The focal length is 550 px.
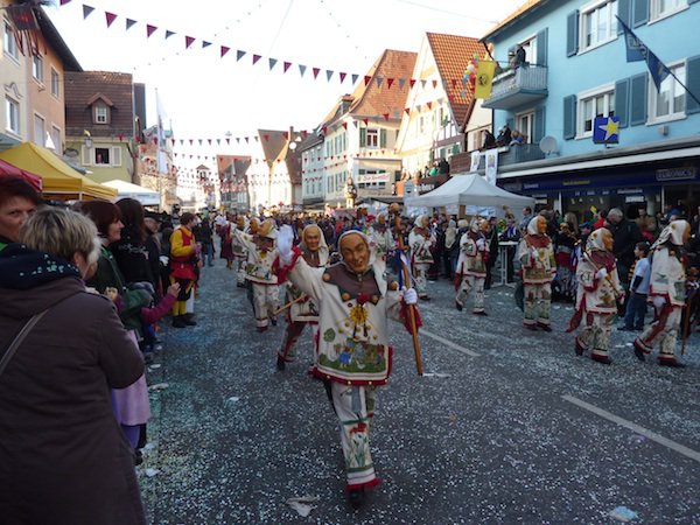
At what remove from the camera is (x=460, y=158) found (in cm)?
2553

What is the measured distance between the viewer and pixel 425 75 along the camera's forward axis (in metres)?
31.5

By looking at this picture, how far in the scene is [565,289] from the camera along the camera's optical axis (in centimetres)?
1206

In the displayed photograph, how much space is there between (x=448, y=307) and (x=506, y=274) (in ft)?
15.7

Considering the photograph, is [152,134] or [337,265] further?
[152,134]

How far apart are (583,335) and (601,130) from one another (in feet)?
36.8

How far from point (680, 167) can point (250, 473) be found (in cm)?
1415

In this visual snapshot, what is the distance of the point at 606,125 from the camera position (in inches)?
643

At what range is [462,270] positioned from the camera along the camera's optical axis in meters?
11.0

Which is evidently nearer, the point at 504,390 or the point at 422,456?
the point at 422,456

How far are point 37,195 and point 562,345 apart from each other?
704cm

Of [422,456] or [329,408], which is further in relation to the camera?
[329,408]

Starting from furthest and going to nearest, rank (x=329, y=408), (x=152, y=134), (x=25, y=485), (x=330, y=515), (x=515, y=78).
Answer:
(x=152, y=134) > (x=515, y=78) > (x=329, y=408) > (x=330, y=515) > (x=25, y=485)

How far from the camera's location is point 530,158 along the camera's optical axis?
2048 cm

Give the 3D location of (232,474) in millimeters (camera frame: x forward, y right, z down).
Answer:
(3977, -852, 1539)

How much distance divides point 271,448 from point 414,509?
139 centimetres

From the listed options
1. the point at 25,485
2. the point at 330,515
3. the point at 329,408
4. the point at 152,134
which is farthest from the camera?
the point at 152,134

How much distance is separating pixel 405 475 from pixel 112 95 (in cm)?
3797

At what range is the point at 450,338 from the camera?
27.3 ft

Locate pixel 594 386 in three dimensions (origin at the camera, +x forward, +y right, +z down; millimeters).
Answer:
(6020, 2690, 1367)

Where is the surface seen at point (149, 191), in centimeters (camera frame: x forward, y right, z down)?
(1638, -599, -211)

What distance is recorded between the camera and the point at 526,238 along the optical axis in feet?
30.0

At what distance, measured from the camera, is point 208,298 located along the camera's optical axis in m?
12.7
